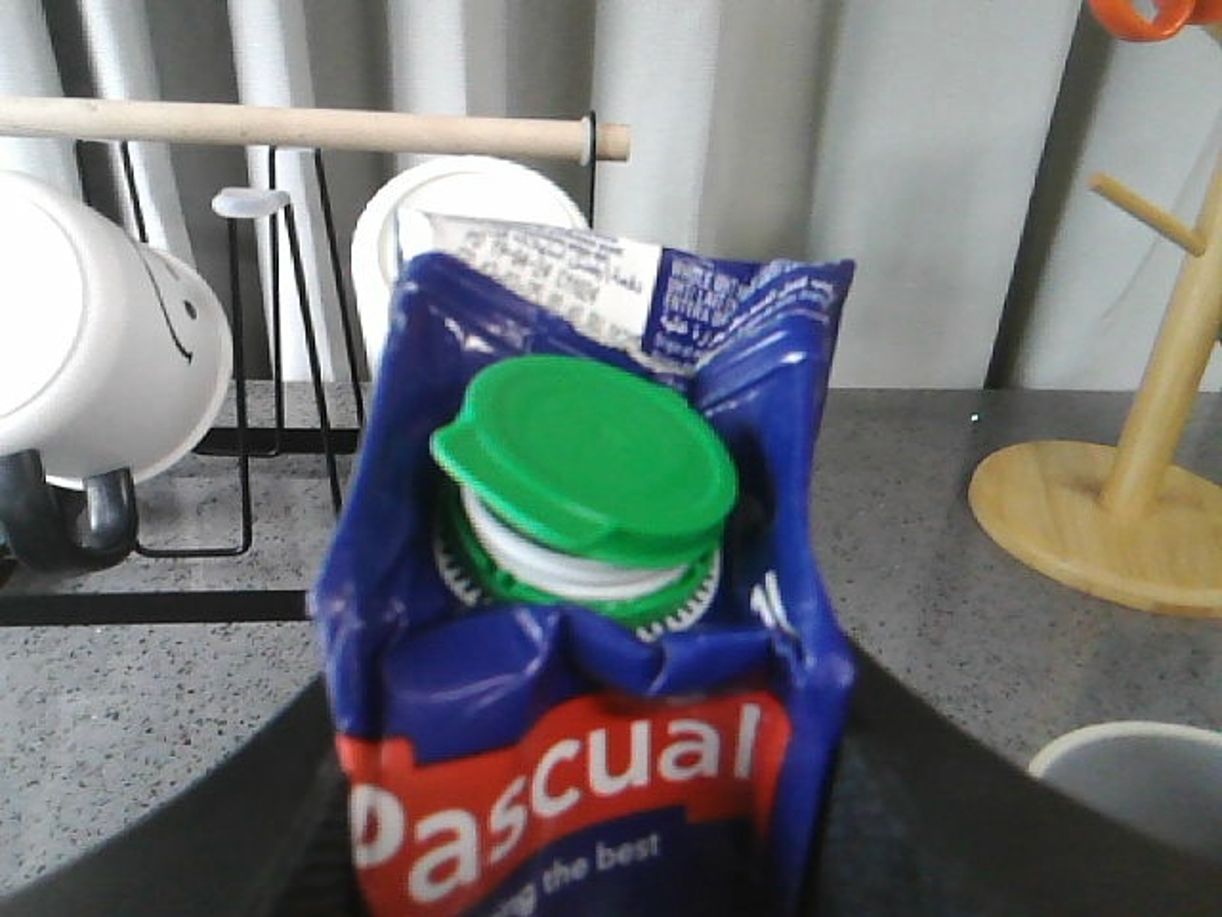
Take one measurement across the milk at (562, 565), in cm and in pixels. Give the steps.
Actual size ≈ 4.3 cm
Endpoints: (323, 565), (816, 565)
Apparent size = 816 − 323 = 493 px
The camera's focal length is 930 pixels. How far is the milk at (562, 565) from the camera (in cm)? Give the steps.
Depth = focal length × actual size ÷ apparent size = 930 × 4.3 ÷ 493 = 8.1 cm
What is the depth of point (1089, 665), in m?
0.36
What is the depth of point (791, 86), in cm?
52.1
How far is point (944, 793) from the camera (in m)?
0.07
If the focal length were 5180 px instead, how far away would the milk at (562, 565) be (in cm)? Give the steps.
Depth = focal length × actual size ÷ apparent size = 5180 × 4.3 ÷ 493 = 45.2 cm
